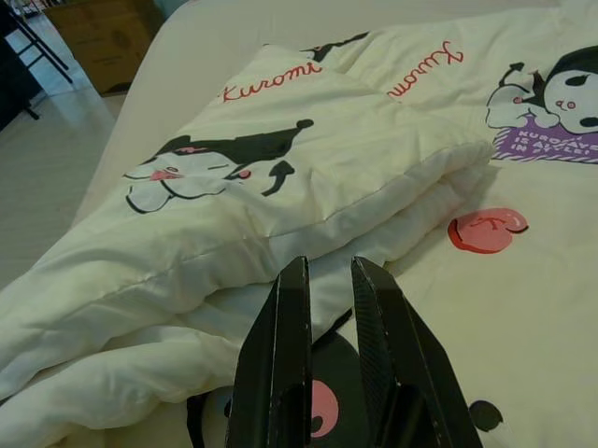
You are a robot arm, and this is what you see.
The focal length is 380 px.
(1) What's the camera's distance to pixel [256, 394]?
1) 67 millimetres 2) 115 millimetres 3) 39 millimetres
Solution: 1
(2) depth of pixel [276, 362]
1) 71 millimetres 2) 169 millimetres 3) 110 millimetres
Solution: 1
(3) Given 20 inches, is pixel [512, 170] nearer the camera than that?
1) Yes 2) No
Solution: 1
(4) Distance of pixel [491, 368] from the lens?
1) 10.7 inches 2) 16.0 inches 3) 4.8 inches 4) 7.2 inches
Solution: 1
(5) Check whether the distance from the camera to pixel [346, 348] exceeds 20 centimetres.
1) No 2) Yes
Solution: 2
